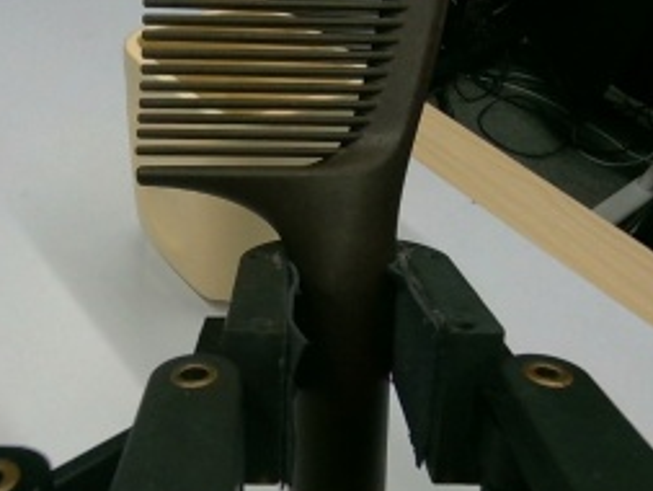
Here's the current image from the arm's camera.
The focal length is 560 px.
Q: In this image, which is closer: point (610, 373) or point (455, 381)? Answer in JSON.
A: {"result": "point (455, 381)"}
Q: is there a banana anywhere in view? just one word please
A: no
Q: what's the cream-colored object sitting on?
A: it's sitting on a white tabletop.
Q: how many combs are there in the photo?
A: there is one comb.
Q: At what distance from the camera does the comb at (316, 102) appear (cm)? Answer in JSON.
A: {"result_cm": 8.0}
